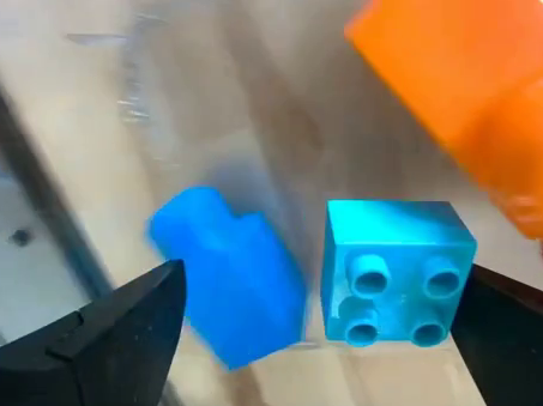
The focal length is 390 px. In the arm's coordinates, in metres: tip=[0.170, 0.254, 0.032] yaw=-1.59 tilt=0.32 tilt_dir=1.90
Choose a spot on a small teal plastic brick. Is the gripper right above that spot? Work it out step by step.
Small teal plastic brick: at (399, 244)
Spot straight below the gripper: (322, 280)
Gap right in the picture ≈ 0.019 m
Gap up in the picture ≈ 0.022 m
Picture right, in the arm's axes = (cos(yaw), sin(yaw)) = (cos(-1.59), sin(-1.59)) = (-0.019, -1.000)
Picture up, in the arm's axes = (-sin(yaw), cos(yaw)) = (1.000, -0.019)
Move = gap right × picture right + gap up × picture up = 0.019 × (-0.019, -1.000) + 0.022 × (1.000, -0.019) = (0.022, -0.019) m
Goal = tip + move = (0.170, 0.254) + (0.022, -0.019) = (0.192, 0.235) m
Distance to move = √(0.022² + (-0.019)²) = 0.029 m
Lined up (within 0.02 m)? 0.029 ≥ 0.02, so no
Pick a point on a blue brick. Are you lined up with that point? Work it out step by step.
Blue brick: at (245, 304)
Spot straight below the gripper: (322, 280)
Gap right in the picture ≈ -0.025 m
Gap up in the picture ≈ -0.017 m
Picture right, in the arm's axes = (cos(yaw), sin(yaw)) = (cos(-1.59), sin(-1.59)) = (-0.019, -1.000)
Picture up, in the arm's axes = (-sin(yaw), cos(yaw)) = (1.000, -0.019)
Move = gap right × picture right + gap up × picture up = -0.025 × (-0.019, -1.000) + (-0.017) × (1.000, -0.019) = (-0.017, 0.025) m
Goal = tip + move = (0.170, 0.254) + (-0.017, 0.025) = (0.153, 0.279) m
Distance to move = √((-0.017)² + 0.025²) = 0.030 m
Lined up (within 0.02 m)? 0.030 ≥ 0.02, so no
